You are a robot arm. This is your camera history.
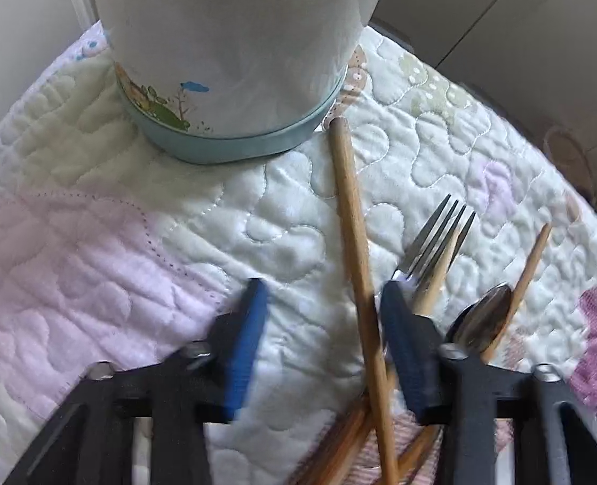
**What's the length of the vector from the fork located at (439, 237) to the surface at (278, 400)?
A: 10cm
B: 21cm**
A

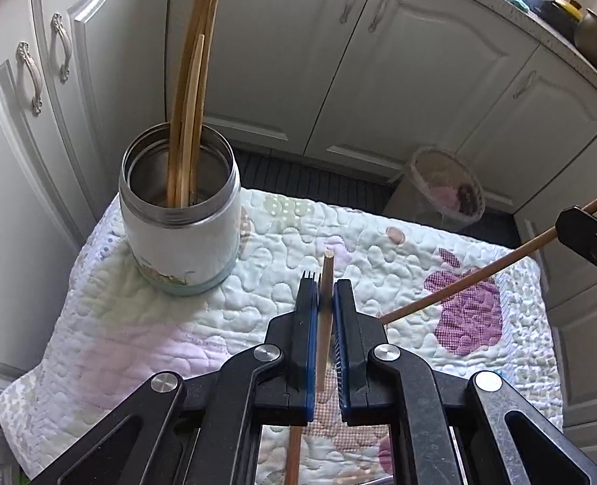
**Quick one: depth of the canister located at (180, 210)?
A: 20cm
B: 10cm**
A

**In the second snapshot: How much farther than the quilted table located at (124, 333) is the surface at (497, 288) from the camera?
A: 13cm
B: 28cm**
A

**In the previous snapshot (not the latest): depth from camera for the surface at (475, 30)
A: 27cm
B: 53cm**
B

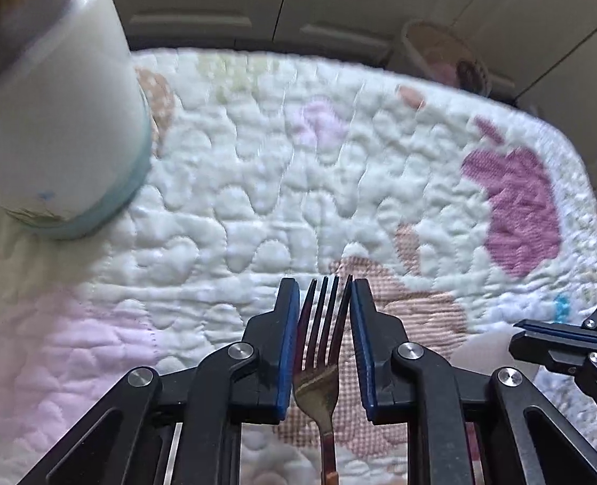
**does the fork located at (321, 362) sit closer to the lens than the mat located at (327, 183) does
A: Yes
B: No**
A

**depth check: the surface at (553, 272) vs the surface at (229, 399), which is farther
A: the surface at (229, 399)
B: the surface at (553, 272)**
B

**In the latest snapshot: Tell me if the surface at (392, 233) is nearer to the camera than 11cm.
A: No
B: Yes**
A

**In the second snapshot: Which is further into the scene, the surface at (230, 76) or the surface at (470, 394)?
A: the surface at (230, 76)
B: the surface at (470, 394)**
A

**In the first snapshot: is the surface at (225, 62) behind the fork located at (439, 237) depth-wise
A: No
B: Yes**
A

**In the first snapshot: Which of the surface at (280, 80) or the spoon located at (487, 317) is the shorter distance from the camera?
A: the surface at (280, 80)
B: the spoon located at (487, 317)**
A

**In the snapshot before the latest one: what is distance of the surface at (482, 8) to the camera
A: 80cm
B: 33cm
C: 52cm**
C

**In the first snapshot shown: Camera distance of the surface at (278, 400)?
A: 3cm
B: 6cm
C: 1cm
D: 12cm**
D

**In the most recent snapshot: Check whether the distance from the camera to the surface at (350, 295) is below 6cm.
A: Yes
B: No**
B

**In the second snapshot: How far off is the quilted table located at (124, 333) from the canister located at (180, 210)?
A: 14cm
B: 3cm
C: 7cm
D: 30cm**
A

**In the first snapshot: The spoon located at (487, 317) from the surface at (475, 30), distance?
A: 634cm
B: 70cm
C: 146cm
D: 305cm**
B

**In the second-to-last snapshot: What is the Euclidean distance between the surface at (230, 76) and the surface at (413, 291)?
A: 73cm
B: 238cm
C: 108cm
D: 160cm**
A

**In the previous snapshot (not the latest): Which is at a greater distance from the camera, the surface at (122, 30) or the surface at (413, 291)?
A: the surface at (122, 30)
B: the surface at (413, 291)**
A

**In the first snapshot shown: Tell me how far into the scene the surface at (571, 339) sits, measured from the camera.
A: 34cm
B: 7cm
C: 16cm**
C

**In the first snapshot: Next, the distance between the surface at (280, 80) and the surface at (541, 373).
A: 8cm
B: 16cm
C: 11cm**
C

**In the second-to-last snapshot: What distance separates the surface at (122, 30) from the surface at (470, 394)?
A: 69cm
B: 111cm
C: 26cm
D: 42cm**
A

